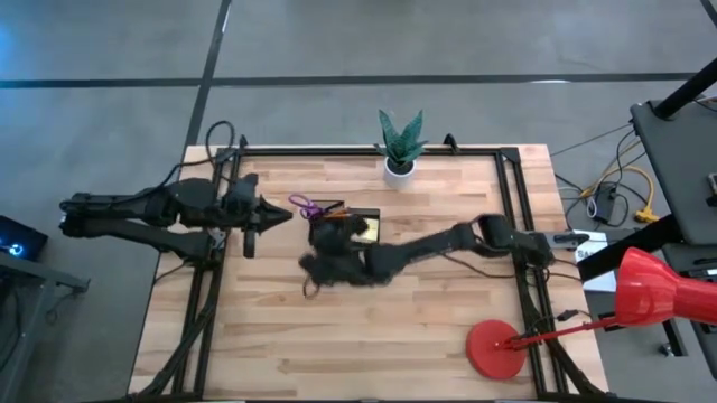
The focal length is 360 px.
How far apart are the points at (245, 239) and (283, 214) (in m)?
0.108
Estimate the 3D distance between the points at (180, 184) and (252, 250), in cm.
17.3
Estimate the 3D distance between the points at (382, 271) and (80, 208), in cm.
61.1
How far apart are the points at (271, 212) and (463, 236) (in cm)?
39.1
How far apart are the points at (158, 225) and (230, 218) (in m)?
0.132
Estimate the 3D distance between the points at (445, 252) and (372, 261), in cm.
14.7
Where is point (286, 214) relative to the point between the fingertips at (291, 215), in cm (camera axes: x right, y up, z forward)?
-1.0, 0.3, -1.1
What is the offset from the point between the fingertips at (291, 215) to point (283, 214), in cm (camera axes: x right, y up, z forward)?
-1.4, 0.3, -1.3
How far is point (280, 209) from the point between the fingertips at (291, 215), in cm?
2.7
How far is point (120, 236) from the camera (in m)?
0.823
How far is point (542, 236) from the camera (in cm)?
91.3
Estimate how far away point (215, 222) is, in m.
0.698
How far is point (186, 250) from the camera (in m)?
0.886
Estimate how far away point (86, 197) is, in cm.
70.9
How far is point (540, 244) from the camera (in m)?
0.882
